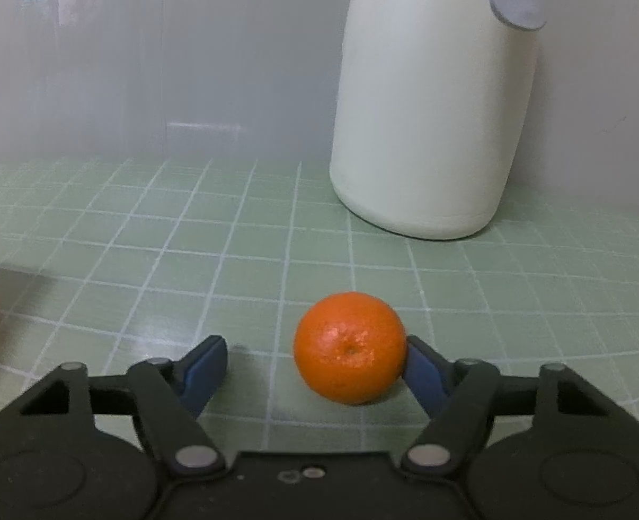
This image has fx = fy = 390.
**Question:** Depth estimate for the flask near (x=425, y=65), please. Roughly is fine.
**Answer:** 179 millimetres.

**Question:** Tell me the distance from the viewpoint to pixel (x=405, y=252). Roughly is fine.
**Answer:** 231 millimetres.

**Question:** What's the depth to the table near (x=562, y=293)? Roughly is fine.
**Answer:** 210 millimetres.

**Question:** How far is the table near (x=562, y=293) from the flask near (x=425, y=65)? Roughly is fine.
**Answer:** 158 millimetres.

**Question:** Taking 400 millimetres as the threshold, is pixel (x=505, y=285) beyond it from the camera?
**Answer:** No.

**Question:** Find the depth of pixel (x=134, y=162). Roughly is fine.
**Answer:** 306 millimetres.

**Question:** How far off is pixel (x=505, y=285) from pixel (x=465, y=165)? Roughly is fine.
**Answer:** 73 millimetres.

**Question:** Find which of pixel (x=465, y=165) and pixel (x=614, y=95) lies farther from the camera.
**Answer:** Pixel (x=614, y=95).

